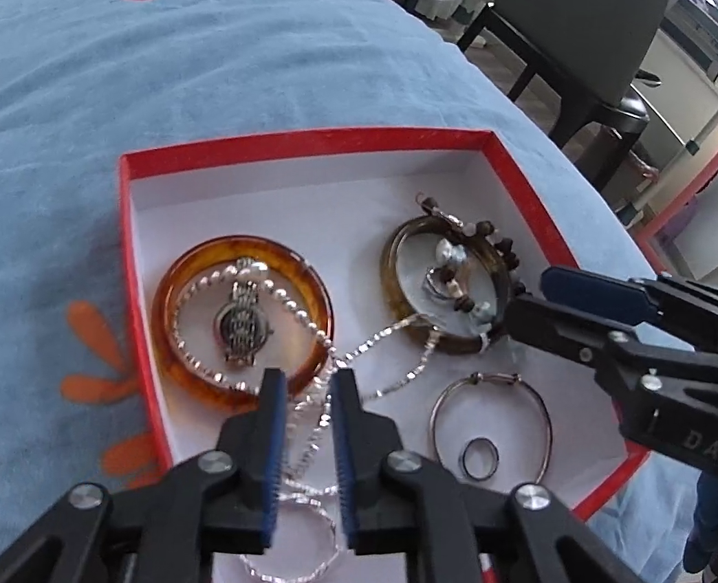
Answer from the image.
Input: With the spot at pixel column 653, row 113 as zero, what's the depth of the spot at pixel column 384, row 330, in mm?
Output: approximately -868 millimetres
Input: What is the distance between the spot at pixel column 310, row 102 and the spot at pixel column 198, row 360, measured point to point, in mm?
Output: approximately 175 millimetres
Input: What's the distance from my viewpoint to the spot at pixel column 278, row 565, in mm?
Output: approximately 131 millimetres
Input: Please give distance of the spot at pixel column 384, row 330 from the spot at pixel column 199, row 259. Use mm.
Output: approximately 86 millimetres
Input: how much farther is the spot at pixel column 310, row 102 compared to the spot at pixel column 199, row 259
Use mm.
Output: approximately 80 millimetres
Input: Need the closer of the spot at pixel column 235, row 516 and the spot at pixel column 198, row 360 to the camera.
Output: the spot at pixel column 235, row 516
